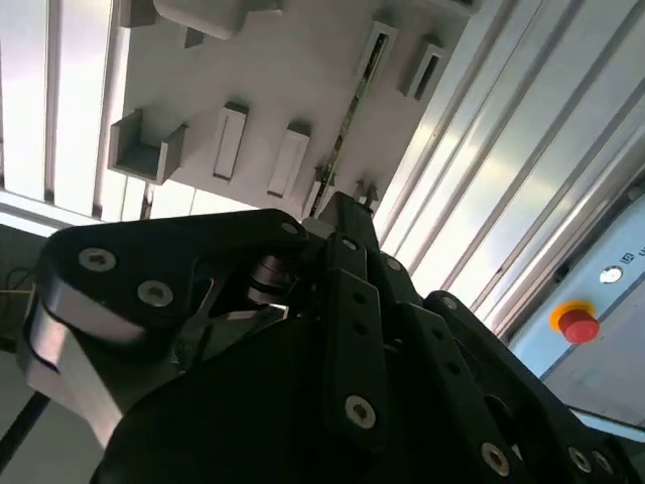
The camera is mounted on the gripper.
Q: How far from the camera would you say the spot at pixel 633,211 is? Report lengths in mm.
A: ~299 mm
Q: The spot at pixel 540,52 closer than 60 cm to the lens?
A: yes
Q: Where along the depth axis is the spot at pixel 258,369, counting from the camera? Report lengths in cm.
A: ~7.3 cm
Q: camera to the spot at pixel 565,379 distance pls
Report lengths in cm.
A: ~39.8 cm
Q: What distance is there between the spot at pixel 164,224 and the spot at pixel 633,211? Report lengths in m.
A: ~0.342 m
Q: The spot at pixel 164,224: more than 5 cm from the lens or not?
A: yes
